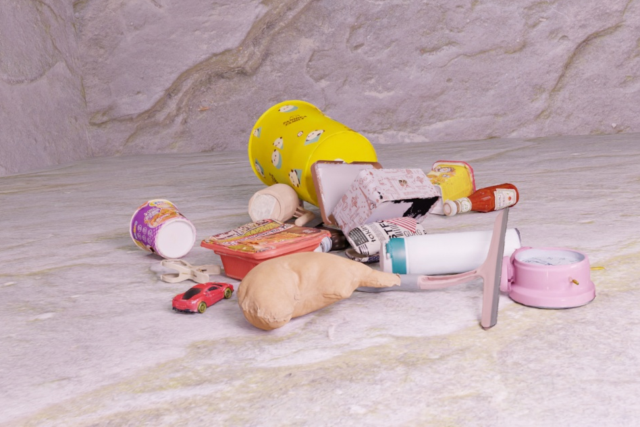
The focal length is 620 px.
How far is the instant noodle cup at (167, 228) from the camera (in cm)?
122.1
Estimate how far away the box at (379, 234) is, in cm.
112.1
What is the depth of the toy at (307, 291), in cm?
85.9
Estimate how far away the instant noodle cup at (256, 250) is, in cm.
105.9
